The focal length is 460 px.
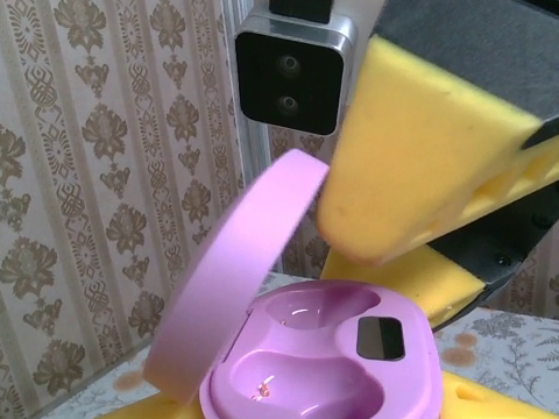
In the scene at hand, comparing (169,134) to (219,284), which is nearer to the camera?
(219,284)

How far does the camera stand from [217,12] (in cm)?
77.4

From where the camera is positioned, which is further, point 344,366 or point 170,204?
point 170,204

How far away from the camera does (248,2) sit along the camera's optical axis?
0.778 meters

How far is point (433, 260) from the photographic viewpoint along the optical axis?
150 millimetres

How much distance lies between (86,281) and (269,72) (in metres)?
0.519

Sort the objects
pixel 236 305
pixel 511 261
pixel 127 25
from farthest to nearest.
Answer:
pixel 127 25, pixel 511 261, pixel 236 305

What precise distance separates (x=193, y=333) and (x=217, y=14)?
79.3 centimetres

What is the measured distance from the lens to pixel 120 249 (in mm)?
648

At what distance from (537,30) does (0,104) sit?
1.825 ft

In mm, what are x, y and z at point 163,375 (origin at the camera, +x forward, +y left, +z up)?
(68, 17, -25)

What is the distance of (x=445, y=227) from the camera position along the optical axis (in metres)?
0.086

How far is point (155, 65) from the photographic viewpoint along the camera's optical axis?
2.223ft

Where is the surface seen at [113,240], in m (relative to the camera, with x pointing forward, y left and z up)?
(0.636, 0.226, -0.043)

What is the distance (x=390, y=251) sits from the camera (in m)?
0.082

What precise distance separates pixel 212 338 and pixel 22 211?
1.806 ft

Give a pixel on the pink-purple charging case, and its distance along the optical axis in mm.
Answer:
[326, 400], 74 mm

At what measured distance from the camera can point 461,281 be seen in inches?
5.74
